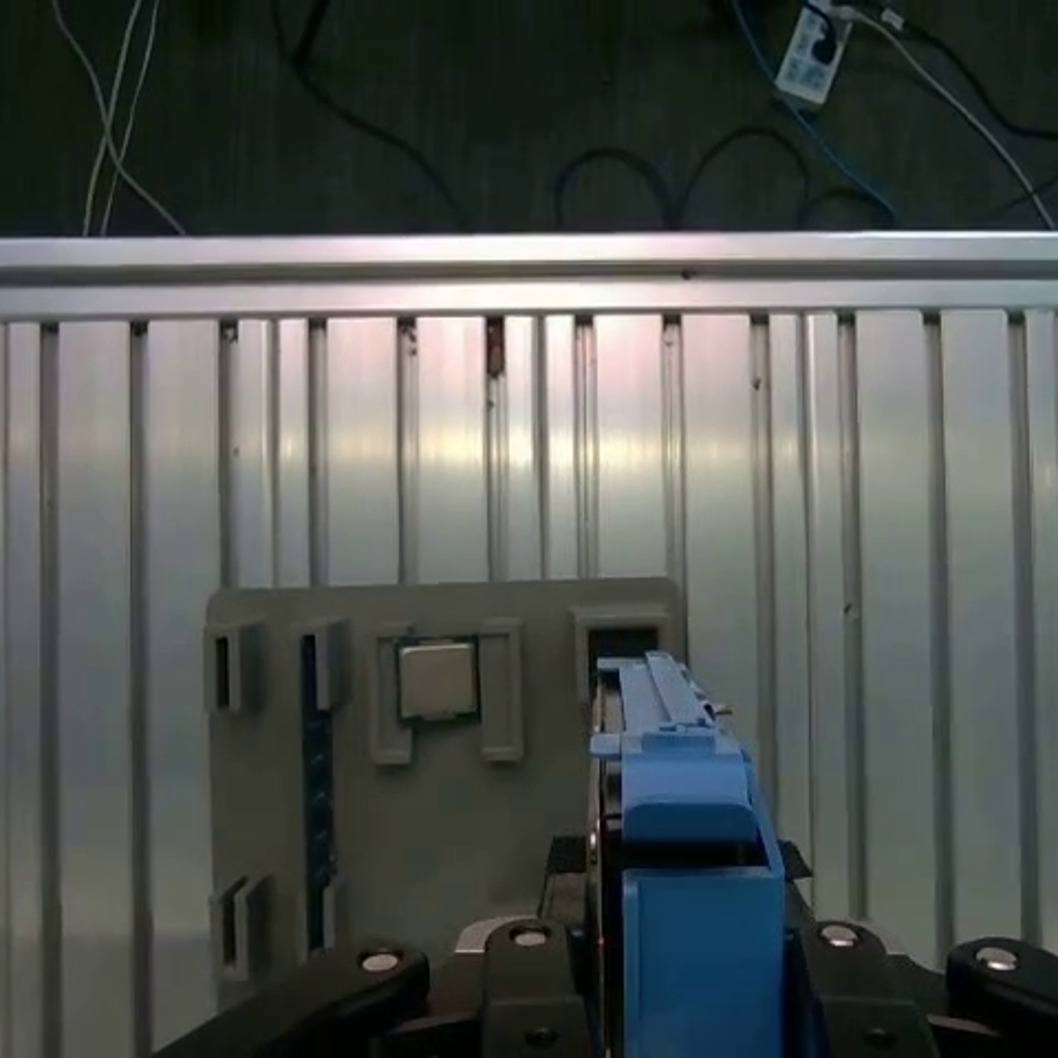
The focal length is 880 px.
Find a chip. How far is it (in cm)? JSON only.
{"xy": [435, 682], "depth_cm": 37.2}
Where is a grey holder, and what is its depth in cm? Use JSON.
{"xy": [441, 884], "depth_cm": 37.9}
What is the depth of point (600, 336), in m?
0.395
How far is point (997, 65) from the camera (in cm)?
127.3
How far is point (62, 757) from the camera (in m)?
0.382
